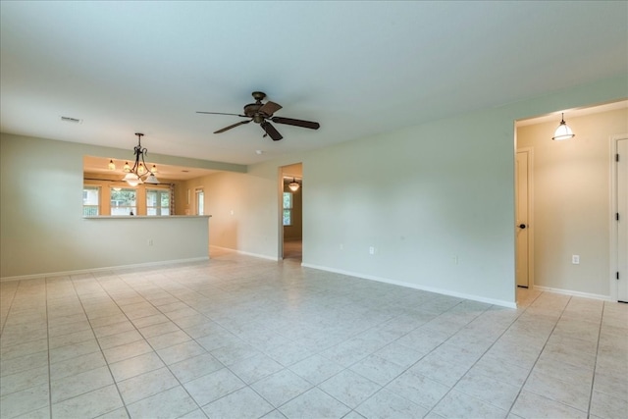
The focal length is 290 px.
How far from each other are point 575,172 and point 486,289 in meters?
2.09

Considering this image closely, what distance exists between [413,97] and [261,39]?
190 centimetres

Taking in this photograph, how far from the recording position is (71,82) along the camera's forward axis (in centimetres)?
287

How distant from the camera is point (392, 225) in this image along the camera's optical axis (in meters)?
4.60

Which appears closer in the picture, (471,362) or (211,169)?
(471,362)

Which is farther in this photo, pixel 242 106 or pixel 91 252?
pixel 91 252

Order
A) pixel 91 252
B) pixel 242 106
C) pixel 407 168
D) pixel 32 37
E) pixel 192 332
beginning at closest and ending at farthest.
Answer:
pixel 32 37, pixel 192 332, pixel 242 106, pixel 407 168, pixel 91 252

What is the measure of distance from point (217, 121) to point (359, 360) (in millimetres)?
3494

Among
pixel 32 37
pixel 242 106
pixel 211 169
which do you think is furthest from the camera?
pixel 211 169

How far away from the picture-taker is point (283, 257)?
7152mm

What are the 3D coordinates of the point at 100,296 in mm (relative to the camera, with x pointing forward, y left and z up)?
(3932, 2935, -1201)

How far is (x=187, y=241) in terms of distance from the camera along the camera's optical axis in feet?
22.2

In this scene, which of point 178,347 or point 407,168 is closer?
point 178,347

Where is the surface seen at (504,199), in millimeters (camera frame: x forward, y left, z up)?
(3480, -2323, 119)

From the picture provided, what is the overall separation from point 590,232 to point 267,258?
232 inches

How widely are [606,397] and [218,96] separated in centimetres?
405

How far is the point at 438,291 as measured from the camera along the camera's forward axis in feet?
13.3

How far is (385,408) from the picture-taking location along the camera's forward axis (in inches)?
67.4

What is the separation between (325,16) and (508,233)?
125 inches

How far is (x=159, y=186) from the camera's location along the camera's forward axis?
10891 millimetres

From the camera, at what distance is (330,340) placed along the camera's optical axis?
2.60m

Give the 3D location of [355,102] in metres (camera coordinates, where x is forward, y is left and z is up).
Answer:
(3.41, -0.50, 1.27)

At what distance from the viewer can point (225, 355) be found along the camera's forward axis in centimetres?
233
